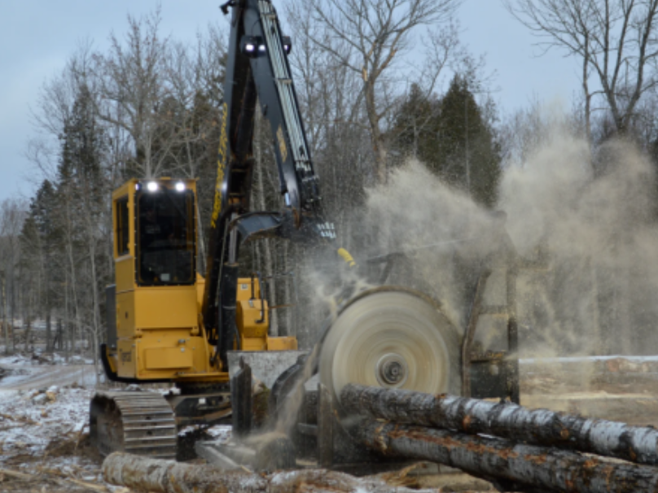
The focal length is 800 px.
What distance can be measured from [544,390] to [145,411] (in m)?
6.64

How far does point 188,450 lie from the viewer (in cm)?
1066

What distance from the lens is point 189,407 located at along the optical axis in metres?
10.1

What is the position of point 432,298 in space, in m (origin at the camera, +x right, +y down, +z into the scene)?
(0.98, 0.49, 7.57)

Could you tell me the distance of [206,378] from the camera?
10.1m

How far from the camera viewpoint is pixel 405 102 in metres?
29.0

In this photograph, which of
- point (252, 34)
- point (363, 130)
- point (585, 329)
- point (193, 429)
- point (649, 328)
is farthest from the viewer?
point (363, 130)

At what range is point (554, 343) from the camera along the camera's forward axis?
1200 centimetres

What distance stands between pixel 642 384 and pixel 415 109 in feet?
58.7

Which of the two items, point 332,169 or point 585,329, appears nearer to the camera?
point 585,329

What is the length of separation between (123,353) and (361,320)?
4392 mm

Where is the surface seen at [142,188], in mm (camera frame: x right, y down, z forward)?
(-2344, -730, 10052)

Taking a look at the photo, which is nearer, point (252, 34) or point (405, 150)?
point (252, 34)

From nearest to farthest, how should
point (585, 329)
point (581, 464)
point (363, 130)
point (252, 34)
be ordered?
point (581, 464), point (252, 34), point (585, 329), point (363, 130)

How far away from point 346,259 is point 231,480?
98.1 inches

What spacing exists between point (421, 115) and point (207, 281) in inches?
800

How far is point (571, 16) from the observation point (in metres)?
27.5

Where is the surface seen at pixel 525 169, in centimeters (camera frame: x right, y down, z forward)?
(279, -109, 1130)

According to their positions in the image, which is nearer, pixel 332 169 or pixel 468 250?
pixel 468 250

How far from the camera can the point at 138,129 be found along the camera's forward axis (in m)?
27.6

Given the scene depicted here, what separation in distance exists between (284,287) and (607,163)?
1242 cm

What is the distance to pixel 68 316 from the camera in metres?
42.9

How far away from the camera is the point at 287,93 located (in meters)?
8.23
